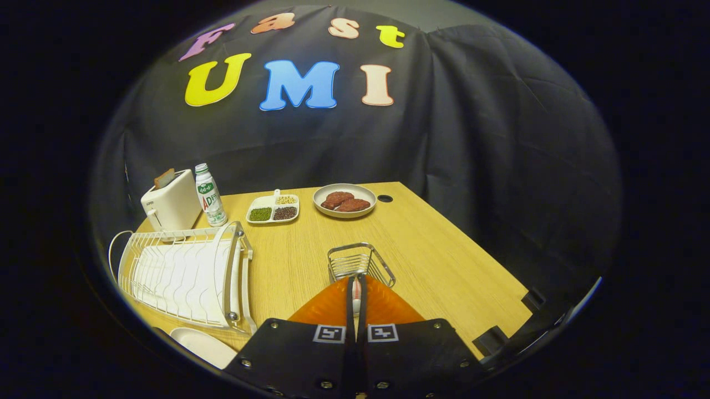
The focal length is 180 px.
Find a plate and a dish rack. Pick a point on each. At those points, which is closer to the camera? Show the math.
Plate: pixel (363, 194), depth ≈ 64.1 cm
Dish rack: pixel (358, 261), depth ≈ 36.1 cm
Compare the depths: 36.1 < 64.1
Closer: dish rack
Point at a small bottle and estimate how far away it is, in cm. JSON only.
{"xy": [208, 193], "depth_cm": 34.2}
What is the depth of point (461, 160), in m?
0.815
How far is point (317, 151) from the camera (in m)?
0.803
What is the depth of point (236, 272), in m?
0.264
